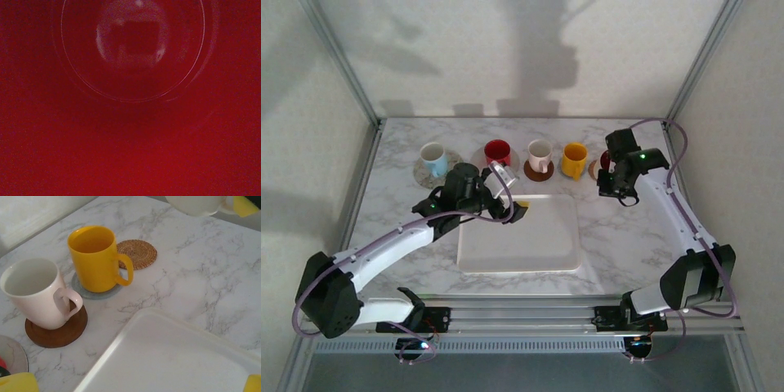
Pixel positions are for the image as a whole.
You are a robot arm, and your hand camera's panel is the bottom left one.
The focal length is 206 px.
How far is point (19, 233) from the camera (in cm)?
50.7
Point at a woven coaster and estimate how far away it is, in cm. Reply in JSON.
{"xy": [136, 254], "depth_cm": 47.6}
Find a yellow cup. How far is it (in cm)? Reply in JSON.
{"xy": [96, 258], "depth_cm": 32.8}
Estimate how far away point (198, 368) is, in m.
0.319
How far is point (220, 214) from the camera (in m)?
0.611
